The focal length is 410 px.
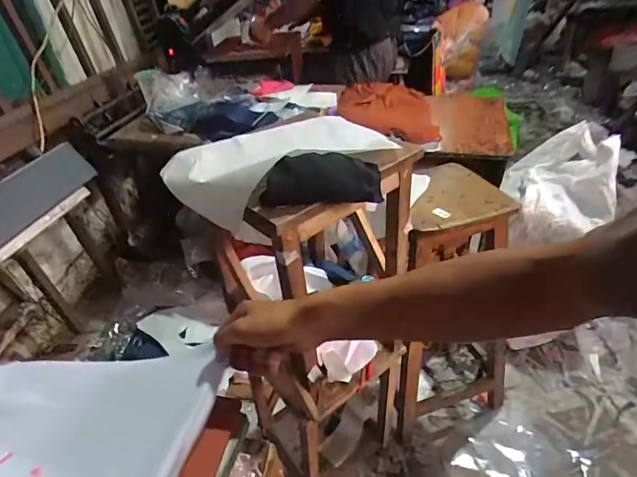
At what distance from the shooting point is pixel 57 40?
146.5 centimetres

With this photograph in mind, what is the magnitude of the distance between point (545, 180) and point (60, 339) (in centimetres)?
187.7

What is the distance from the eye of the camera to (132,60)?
1.759 m

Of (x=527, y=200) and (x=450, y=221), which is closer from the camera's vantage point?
(x=450, y=221)

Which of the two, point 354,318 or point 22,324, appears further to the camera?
point 22,324

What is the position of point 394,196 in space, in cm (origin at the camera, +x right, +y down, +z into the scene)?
(12.8, -7.1, 69.3)

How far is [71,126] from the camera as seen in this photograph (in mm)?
1352

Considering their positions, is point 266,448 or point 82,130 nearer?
point 266,448

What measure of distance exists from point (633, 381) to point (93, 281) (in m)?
2.033

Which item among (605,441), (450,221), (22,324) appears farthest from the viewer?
(22,324)

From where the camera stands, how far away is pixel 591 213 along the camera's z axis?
1269mm

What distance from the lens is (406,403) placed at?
4.100 feet

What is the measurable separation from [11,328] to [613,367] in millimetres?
2162

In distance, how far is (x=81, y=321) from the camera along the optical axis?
160.5cm

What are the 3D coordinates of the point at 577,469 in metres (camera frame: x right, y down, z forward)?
(0.760, 0.680, 1.200)

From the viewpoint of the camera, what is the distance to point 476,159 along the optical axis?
1.188 meters

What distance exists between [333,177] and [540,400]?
4.165ft

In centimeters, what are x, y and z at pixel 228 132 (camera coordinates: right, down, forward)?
(-28.0, -33.2, 127.4)

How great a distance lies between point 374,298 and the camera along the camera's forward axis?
1.430 feet

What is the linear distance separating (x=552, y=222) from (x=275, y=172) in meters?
1.076

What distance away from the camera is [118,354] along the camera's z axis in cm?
157.9

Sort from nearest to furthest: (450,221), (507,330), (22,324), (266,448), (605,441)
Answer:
(507,330) → (266,448) → (450,221) → (605,441) → (22,324)

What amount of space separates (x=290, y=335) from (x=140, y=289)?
4.771 ft
